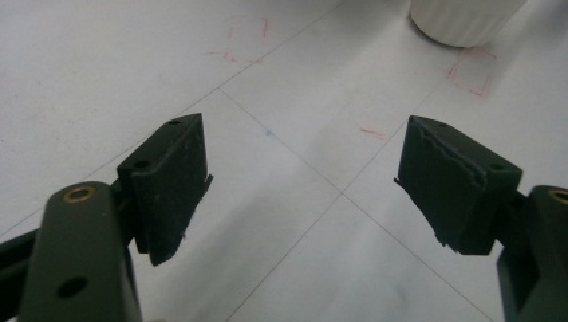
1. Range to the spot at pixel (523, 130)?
172 millimetres.
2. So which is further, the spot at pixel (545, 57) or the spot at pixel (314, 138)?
The spot at pixel (545, 57).
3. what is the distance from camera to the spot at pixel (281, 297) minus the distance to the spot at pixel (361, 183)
-28 millimetres.
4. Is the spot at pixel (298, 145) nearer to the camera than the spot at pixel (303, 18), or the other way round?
The spot at pixel (298, 145).
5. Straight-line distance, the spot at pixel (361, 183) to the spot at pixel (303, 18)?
128 millimetres.
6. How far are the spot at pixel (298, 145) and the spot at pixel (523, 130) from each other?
136 millimetres.
